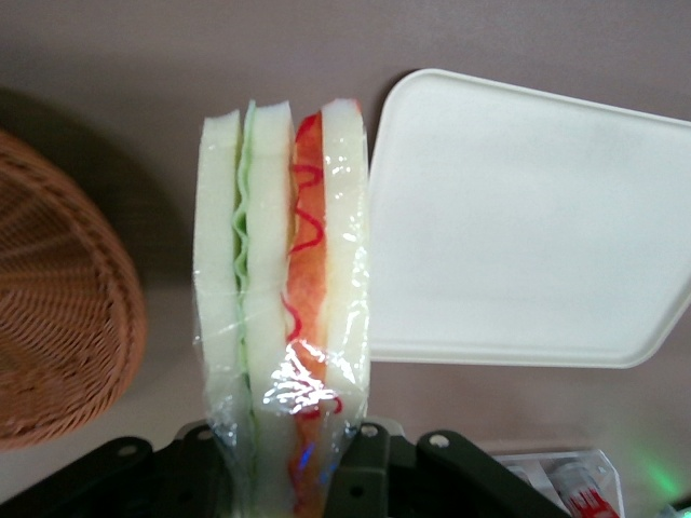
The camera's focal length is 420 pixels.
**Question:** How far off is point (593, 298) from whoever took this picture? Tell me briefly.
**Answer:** Point (593, 298) is at a depth of 43.2 cm.

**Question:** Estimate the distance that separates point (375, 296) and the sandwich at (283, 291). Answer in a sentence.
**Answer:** The vector from point (375, 296) to the sandwich at (283, 291) has a length of 28.7 cm.

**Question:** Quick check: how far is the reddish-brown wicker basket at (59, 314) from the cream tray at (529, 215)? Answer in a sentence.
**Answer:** The vector from the reddish-brown wicker basket at (59, 314) to the cream tray at (529, 215) has a length of 40.3 cm.

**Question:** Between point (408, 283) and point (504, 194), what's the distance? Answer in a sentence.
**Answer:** Measured point to point, point (408, 283) and point (504, 194) are 11.3 cm apart.

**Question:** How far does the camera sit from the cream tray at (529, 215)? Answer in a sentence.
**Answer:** From the lens, the cream tray at (529, 215) is about 37.1 cm away.

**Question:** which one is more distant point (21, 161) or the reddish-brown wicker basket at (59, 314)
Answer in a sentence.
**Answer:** Between point (21, 161) and the reddish-brown wicker basket at (59, 314), the object deeper in the scene is the reddish-brown wicker basket at (59, 314).

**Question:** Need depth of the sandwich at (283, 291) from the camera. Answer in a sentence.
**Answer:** The sandwich at (283, 291) has a depth from the camera of 10.1 cm.

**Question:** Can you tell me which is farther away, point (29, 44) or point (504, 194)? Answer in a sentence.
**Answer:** Measured from the camera, the farther of point (29, 44) and point (504, 194) is point (504, 194).

